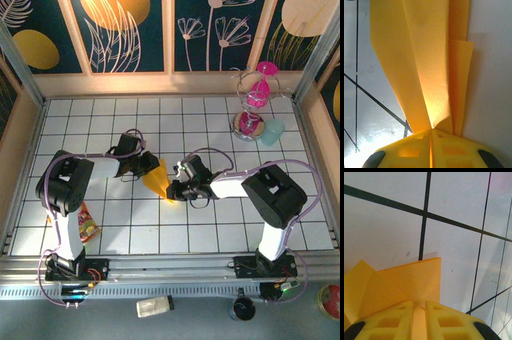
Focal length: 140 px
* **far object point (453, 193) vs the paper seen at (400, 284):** point (453, 193)
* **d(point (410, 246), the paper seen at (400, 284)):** 25 mm
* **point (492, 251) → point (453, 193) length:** 124 mm
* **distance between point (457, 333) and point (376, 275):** 47 mm
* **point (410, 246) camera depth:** 91 mm
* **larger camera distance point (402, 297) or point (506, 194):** point (506, 194)
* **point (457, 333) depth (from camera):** 59 mm
